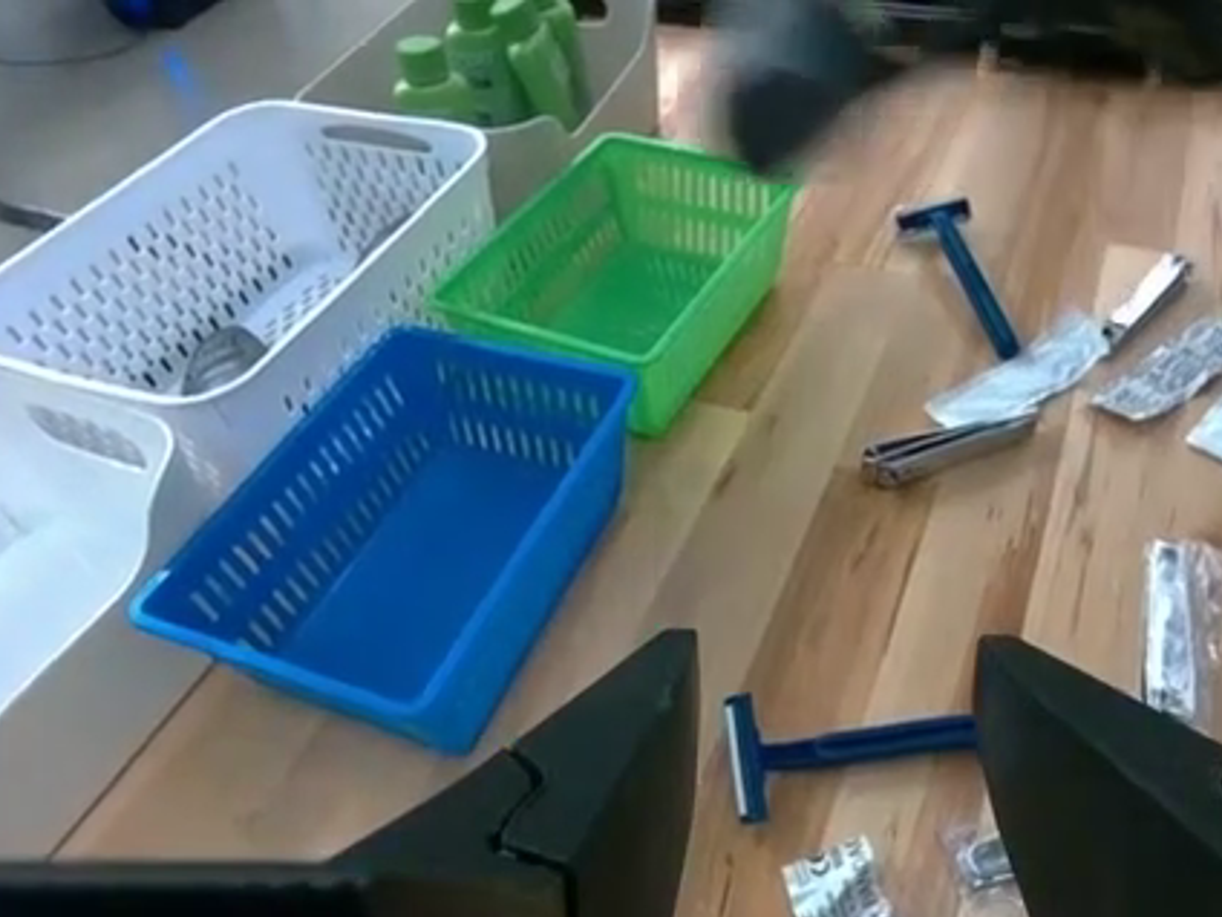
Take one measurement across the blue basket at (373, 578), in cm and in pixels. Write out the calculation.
Actual span ~ 11.5 cm
Edges: (282, 440), (554, 603)
Span in the image = sqrt((554 - 282)**2 + (603 - 440)**2) = 317 px
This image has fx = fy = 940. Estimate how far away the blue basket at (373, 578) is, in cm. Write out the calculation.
Depth = focal length * actual span / span in the image = 940 * 11.5 / 317 = 34.1 cm
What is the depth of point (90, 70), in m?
2.83
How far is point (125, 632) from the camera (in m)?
0.30
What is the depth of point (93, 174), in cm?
242.2
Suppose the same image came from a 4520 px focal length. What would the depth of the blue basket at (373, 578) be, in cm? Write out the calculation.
Depth = focal length * actual span / span in the image = 4520 * 11.5 / 317 = 164.0 cm
